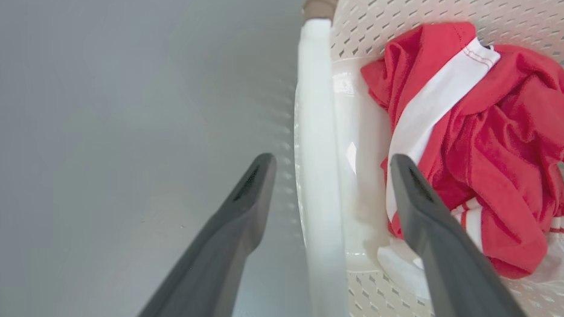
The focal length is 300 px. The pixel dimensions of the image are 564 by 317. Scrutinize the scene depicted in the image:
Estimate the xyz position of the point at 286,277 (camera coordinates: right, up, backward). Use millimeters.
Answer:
(4, -94, -238)

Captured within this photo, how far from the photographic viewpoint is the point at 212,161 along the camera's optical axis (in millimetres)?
230

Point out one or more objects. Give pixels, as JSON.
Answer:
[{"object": "handle", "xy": [314, 150]}]

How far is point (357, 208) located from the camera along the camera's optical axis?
0.218 meters

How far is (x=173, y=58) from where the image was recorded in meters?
0.224

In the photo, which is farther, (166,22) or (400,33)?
(166,22)

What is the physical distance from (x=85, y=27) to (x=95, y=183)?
4.23 inches

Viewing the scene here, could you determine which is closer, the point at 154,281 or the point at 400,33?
the point at 400,33

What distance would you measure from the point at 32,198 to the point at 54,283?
58 mm

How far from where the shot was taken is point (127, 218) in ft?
0.726

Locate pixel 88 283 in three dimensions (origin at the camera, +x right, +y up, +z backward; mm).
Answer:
(-131, -85, -218)

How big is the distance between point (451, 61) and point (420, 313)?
164 mm

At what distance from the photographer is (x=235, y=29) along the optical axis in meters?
0.230

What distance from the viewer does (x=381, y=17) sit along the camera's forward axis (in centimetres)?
16.3

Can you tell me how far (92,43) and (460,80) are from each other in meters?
0.249

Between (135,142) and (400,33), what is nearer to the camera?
(400,33)

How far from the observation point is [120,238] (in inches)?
8.69

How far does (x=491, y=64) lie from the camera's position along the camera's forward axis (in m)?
0.174
